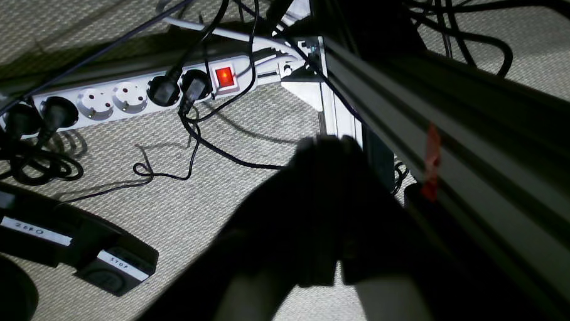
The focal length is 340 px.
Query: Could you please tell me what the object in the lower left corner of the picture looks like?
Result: It is a black device, possibly a foot pedal, with white labels on it.
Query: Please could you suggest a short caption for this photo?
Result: Cables and sockets on a carpeted floor
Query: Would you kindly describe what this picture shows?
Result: A white power strip with a lit red switch and several black plugs lies on a grey carpet among tangled cables, with a black labelled device at the lower left and a long metal frame on the right.
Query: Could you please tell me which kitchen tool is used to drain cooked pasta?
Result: A colander
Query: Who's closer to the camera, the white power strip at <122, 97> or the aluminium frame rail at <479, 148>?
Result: aluminium frame rail
